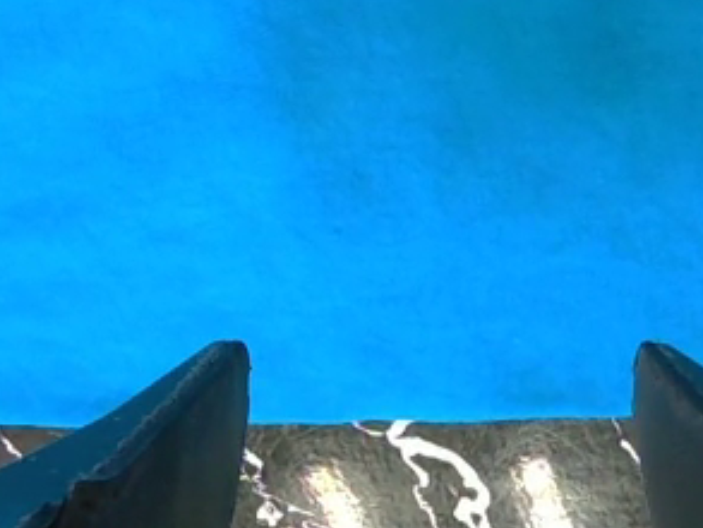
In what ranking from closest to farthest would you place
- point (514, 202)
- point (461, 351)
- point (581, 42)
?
point (581, 42)
point (514, 202)
point (461, 351)

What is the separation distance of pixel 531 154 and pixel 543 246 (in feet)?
0.067

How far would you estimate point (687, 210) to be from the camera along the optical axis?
6.79 inches

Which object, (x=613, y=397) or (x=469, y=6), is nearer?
(x=469, y=6)

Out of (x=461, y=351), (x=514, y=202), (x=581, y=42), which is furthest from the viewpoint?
(x=461, y=351)

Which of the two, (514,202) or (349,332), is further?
(349,332)

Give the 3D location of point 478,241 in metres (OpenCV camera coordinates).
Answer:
(0.026, -0.005, 0.192)

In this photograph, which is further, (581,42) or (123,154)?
(123,154)

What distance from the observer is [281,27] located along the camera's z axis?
0.182 m

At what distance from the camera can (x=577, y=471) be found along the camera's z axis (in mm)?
217

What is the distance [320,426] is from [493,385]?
5.0 cm

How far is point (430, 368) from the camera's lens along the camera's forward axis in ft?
0.700

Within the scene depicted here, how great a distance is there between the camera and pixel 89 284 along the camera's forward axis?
0.236 m

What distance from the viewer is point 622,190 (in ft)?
0.574

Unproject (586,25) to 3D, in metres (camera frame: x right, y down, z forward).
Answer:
(0.041, -0.042, 0.161)

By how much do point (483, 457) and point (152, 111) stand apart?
10.9cm

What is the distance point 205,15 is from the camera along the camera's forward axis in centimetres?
18.6

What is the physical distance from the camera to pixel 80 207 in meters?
0.224

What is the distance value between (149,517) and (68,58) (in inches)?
4.99

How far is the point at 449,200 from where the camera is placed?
0.620ft

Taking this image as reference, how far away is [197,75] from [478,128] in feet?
0.193

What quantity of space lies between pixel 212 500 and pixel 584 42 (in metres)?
0.099

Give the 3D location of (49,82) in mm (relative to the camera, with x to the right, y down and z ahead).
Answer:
(-64, -39, 208)
